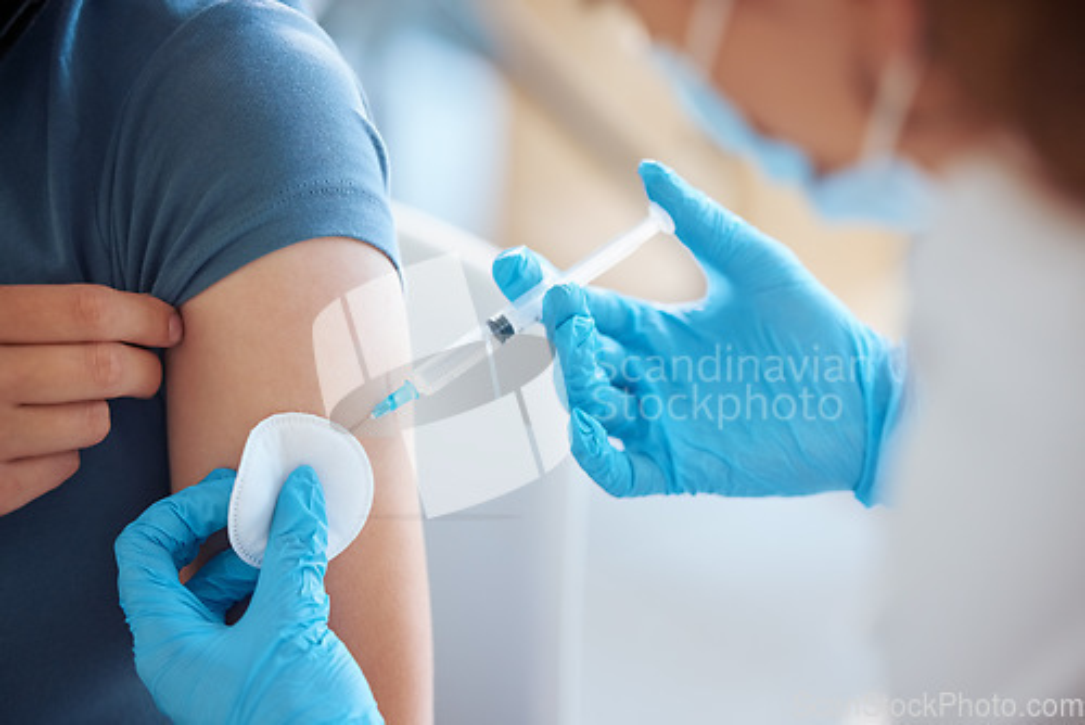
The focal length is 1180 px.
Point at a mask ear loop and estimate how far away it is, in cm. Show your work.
Position in the image: (890, 107)
Opposite edges: (873, 159), (908, 57)
Span in pixels = sqrt((908 - 873)^2 + (159 - 57)^2) = 108 px
Actual span: about 4.2 cm
Depth = focal length * actual span / span in pixels = 1180 * 4.2 / 108 = 45.9 cm
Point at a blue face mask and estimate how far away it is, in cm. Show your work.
Position in the image: (793, 163)
Opposite edges: (658, 64), (925, 220)
Span in pixels = sqrt((925 - 658)^2 + (220 - 64)^2) = 309 px
Actual span: about 14.1 cm
Depth = focal length * actual span / span in pixels = 1180 * 14.1 / 309 = 53.8 cm
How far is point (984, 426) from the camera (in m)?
0.52
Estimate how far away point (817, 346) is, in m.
0.77
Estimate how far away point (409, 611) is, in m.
0.62
